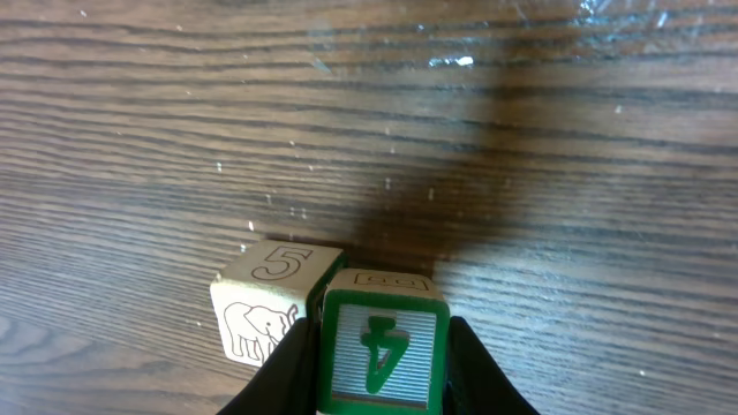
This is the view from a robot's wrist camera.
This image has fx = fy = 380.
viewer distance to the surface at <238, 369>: 16.5 cm
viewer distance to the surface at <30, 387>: 23.8 cm
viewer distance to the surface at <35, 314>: 20.2 cm
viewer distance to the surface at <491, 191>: 10.2 cm
